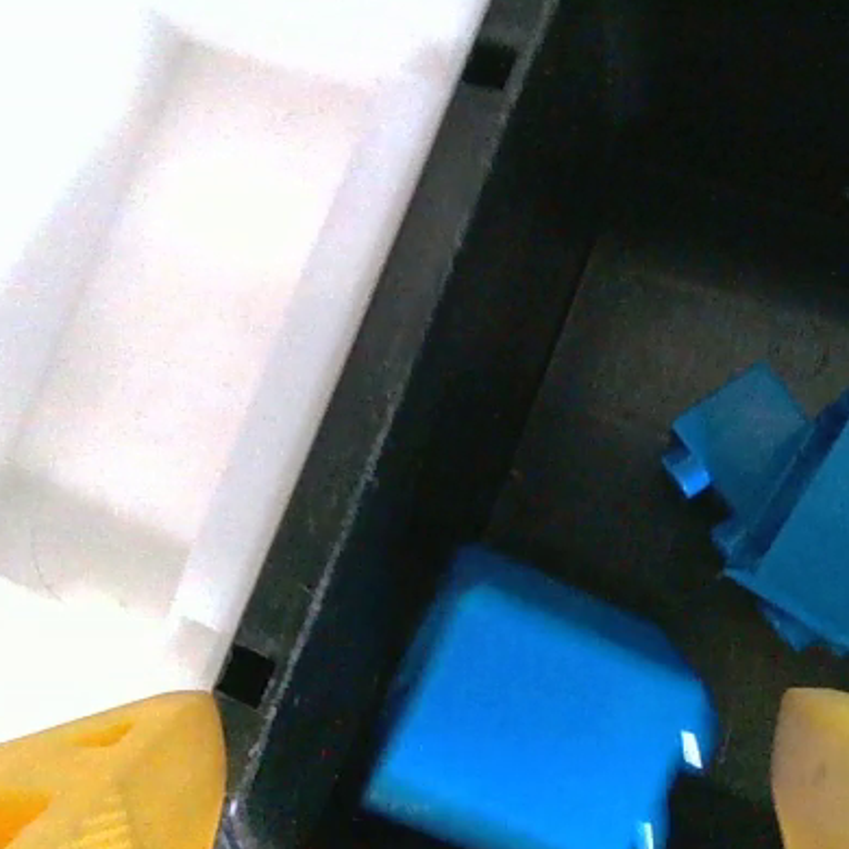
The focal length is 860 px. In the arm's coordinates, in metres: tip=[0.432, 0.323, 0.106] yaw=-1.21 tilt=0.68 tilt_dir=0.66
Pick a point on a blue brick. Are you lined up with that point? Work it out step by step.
Blue brick: pixel (547, 717)
Going straight down, the gripper lands at: (562, 686)
Gap right in the image: about -0.002 m
Gap up in the image: about -0.005 m
Image right, in the arm's axes = (cos(yaw), sin(yaw)) = (cos(-1.21), sin(-1.21)) = (0.353, -0.936)
Image up, in the arm's axes = (-sin(yaw), cos(yaw)) = (0.936, 0.353)
Move = gap right * image right + gap up * image up = -0.002 * (0.353, -0.936) + (-0.005) * (0.936, 0.353) = (-0.005, 0.000) m
New position = tip + move = (0.432, 0.323) + (-0.005, 0.000) = (0.427, 0.323) m
Distance to move = sqrt((-0.005)^2 + 0.000^2) = 0.005 m
Lined up (within 0.02 m)? 0.005 < 0.02, so yes
